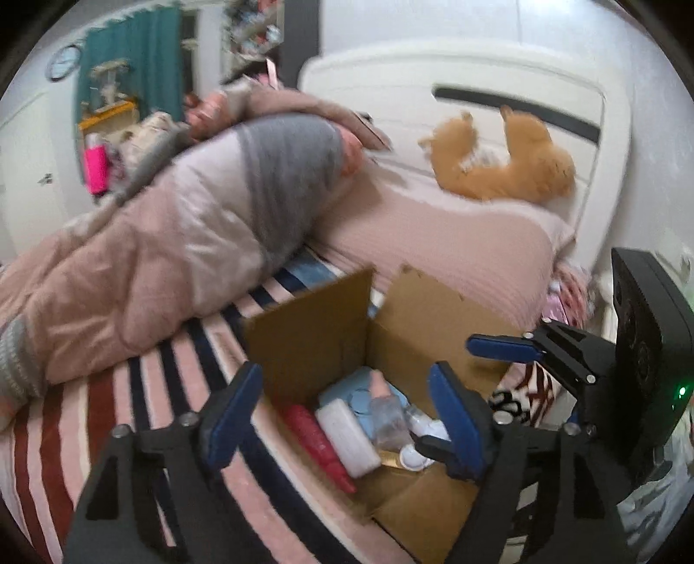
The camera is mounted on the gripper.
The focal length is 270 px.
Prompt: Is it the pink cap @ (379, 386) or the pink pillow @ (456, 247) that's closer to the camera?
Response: the pink cap

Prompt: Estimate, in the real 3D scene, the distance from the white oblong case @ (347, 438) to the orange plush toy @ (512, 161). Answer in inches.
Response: 27.0 inches

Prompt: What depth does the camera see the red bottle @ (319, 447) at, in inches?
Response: 9.2 inches

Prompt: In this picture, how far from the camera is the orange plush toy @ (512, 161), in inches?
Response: 20.0 inches

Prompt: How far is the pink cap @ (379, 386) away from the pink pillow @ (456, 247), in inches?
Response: 11.4 inches

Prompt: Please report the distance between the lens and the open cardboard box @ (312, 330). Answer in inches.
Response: 9.3 inches

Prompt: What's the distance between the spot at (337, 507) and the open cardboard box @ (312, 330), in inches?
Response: 7.6 inches

